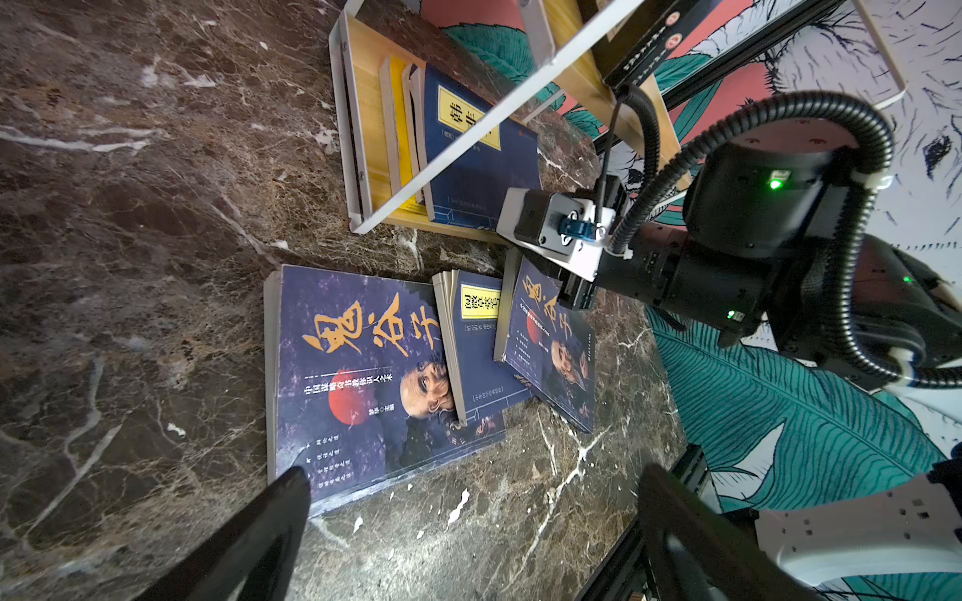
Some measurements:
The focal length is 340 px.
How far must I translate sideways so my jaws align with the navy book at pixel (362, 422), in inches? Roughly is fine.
left by 3

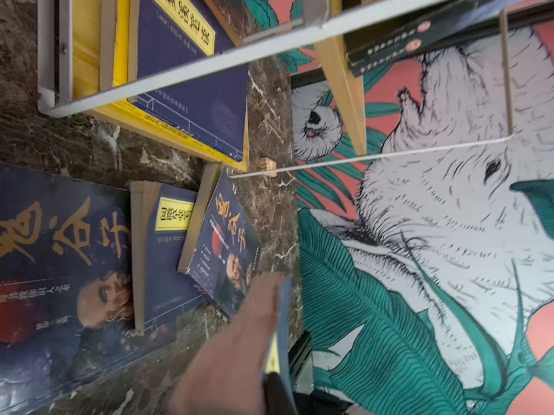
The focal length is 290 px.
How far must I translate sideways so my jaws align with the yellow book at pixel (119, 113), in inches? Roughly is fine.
left by 4

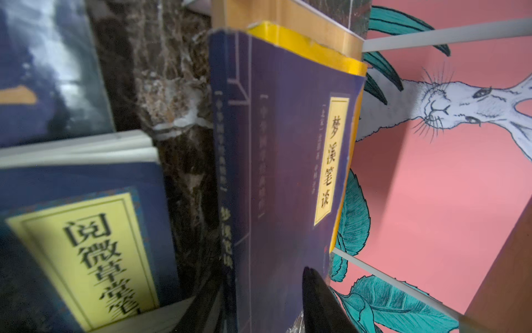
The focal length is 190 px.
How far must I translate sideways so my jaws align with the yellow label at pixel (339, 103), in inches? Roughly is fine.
right by 2

